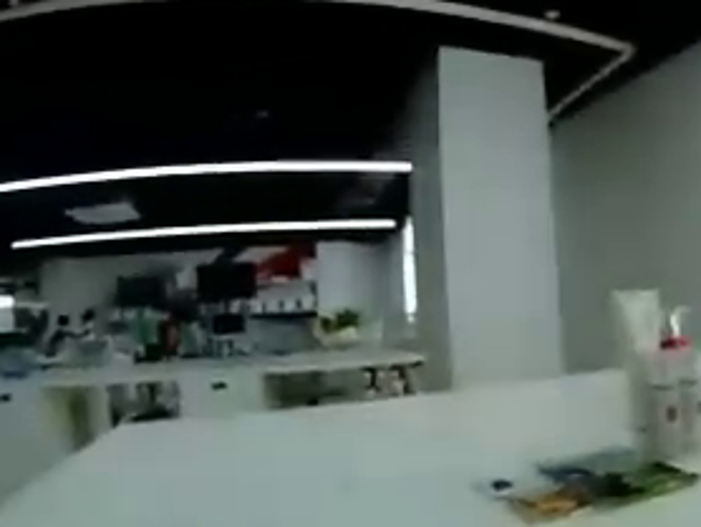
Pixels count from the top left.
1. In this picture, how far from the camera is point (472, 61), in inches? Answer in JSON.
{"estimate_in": 123.1}
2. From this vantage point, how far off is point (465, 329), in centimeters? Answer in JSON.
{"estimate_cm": 294.4}
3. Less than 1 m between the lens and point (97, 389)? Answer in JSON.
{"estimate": false}
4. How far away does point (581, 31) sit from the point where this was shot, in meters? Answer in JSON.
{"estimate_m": 2.893}
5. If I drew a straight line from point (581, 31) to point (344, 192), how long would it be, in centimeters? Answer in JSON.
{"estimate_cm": 294.0}
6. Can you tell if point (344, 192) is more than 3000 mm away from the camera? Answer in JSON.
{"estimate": true}
